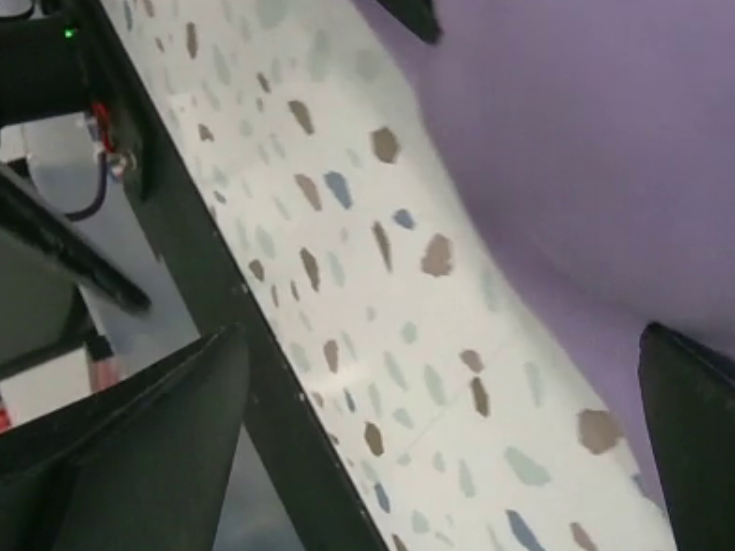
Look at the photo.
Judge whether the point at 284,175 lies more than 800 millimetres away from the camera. No.
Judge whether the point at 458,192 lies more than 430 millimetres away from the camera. No.
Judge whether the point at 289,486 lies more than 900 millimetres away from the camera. No.
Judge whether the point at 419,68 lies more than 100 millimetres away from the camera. Yes.
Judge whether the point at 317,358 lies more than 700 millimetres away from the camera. No.
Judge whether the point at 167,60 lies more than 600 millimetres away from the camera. No.
